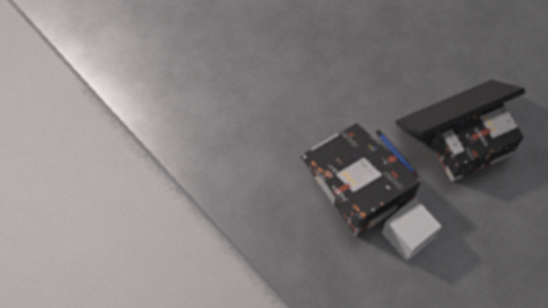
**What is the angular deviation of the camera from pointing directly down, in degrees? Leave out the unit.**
24

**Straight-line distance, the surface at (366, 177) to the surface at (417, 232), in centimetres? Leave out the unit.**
10.4

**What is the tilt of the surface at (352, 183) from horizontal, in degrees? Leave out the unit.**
27

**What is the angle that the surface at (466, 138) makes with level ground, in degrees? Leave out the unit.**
0

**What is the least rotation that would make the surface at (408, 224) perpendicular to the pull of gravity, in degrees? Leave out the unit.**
0

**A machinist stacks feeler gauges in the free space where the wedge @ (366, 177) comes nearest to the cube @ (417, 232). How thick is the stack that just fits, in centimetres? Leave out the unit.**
1.0

